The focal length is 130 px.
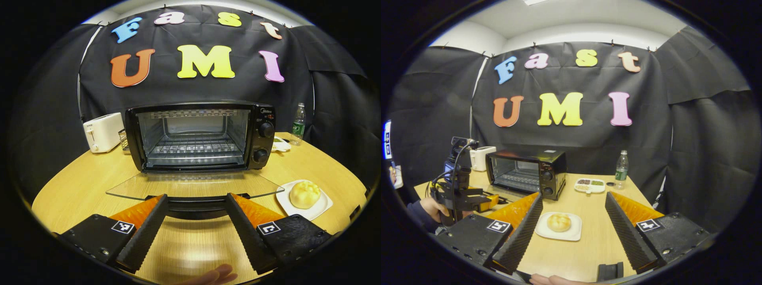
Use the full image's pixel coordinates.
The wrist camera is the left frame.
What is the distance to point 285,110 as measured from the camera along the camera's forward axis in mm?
628

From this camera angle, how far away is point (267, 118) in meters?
0.216

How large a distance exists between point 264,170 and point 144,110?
0.326 meters

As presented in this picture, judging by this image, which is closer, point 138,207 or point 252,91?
point 138,207

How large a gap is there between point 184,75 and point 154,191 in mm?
625

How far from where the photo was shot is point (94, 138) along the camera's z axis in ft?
1.307

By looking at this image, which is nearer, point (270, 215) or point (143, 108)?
point (270, 215)

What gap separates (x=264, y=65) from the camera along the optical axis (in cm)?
52.9

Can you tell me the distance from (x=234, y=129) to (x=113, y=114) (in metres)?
0.506

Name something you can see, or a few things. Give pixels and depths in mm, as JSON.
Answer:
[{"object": "dropped-open oven door", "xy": [194, 185], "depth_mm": 262}]

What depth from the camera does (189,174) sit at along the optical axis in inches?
11.81

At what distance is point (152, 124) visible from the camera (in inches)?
13.22

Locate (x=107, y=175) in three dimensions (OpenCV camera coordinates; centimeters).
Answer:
(-24.5, 10.7, 30.0)

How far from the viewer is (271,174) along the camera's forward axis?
0.858ft

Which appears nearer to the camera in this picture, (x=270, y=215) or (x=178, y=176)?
(x=270, y=215)

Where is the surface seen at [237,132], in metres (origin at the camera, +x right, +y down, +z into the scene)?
(0.120, -0.029, 0.309)

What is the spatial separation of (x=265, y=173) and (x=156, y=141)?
31.7 cm

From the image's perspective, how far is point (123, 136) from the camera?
1.456 ft
